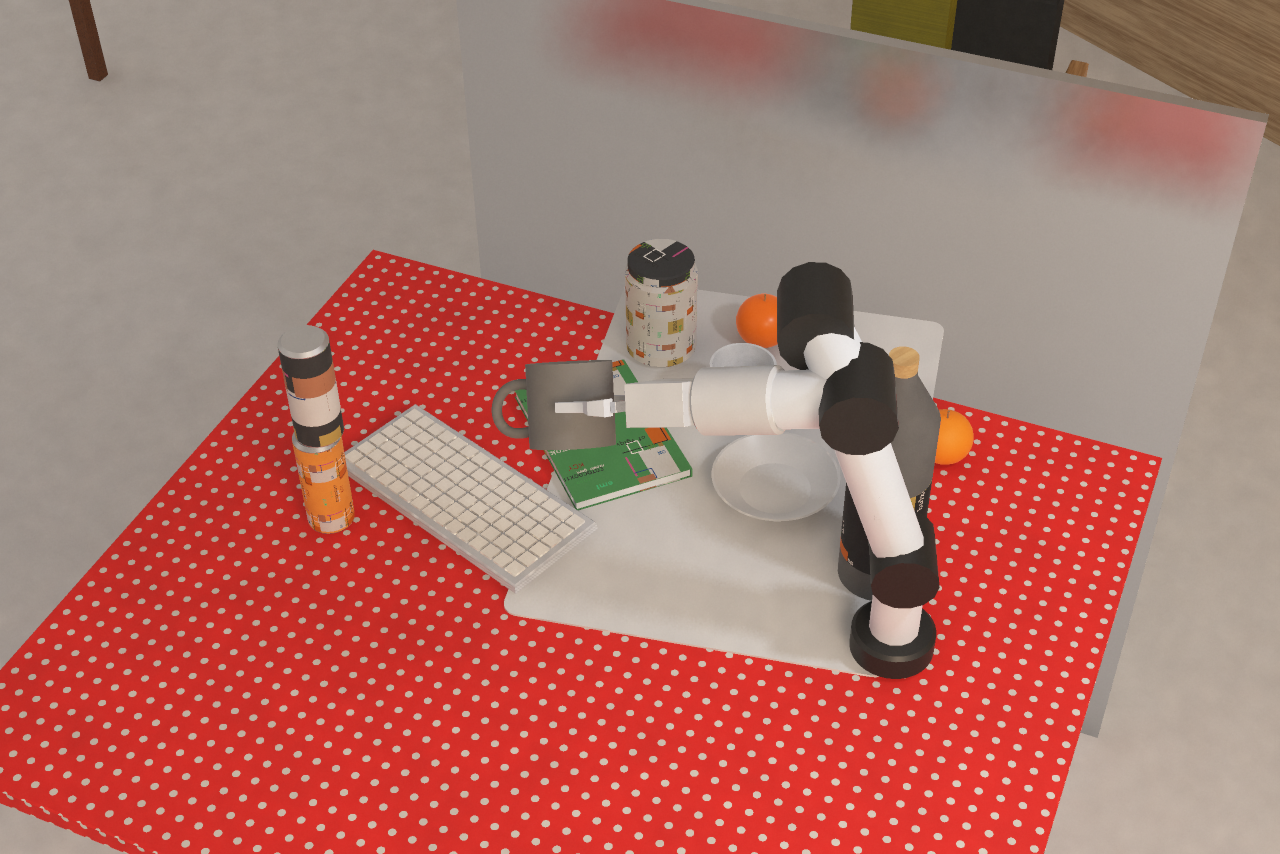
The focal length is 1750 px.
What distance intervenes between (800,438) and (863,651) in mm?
329

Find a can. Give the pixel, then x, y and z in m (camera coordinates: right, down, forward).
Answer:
[311,386], at (-0.342, -0.042, 1.821)

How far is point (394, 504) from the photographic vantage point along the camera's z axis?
6.537 ft

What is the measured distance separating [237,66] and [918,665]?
3.15 m

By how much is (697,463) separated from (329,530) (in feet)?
1.42

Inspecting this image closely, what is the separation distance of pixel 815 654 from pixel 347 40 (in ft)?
10.16

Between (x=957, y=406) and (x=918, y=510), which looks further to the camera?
(x=957, y=406)

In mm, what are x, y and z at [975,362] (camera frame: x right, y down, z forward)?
(473, -91, 2468)

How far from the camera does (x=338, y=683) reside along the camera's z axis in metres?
1.82

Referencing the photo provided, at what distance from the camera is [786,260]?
97.90 inches

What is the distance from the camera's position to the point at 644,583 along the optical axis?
191.3 centimetres

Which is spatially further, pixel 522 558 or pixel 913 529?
pixel 522 558

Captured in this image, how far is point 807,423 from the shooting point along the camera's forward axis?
1.52m

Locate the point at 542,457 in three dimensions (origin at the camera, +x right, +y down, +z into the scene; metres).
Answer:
(-0.115, 0.036, 2.064)

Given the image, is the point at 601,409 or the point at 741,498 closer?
the point at 601,409

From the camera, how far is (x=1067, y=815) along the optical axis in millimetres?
2757

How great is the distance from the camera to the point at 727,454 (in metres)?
2.03

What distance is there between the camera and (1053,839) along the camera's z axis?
2724 mm
